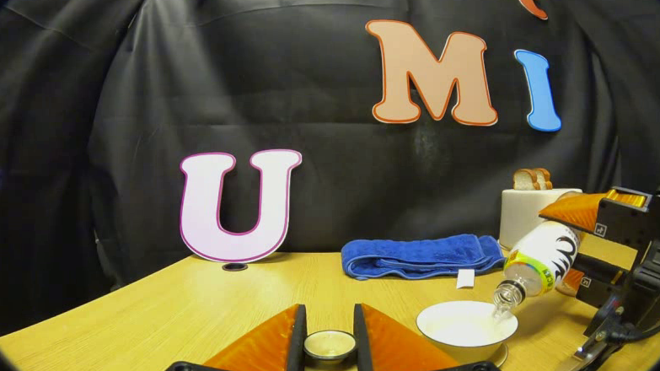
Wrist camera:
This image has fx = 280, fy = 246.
Operator: the depth at the surface at 431,271 (millimetres)? Roughly is fine.
Robot: 430
Operator: depth from camera for the surface at 436,211
[millimetres] Roughly is fine.
Robot: 621
Operator: I wonder if the surface at 373,122 is further away from the camera than the surface at 334,365. True or false?
Robot: true
